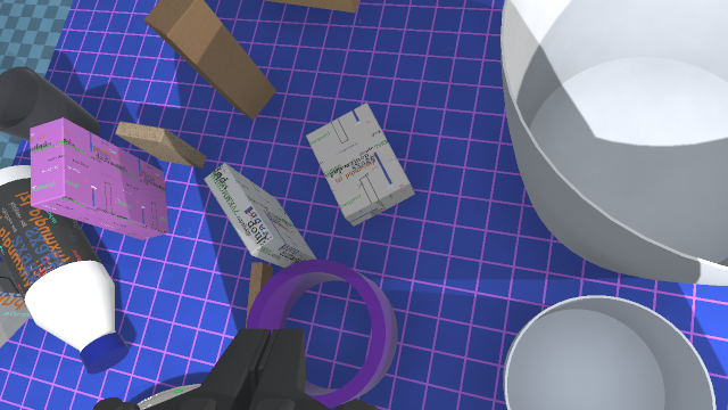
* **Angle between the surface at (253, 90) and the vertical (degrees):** 0
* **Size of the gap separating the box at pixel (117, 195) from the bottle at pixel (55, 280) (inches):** 1
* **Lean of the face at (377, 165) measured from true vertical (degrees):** 90
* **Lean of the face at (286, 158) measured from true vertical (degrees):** 90
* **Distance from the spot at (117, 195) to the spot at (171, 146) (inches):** 2
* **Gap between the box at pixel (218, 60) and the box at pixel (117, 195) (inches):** 3
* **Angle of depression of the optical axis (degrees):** 70
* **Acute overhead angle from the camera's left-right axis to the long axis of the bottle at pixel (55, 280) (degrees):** 50
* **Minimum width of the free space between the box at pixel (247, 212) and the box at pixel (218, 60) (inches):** 3
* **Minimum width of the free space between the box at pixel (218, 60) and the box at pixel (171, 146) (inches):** 2
